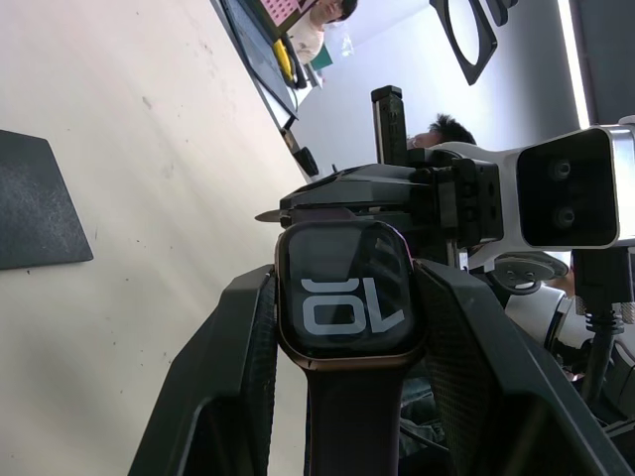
The estimated depth of the spot at 12,200 from the camera is 6.0 in.
The spot at 235,354 sits 2.5 in from the camera.
Of the spot at 28,212 and the spot at 139,269, the one nearer the lens is the spot at 28,212.
The spot at 109,269 has a depth from the camera of 7.4 in.
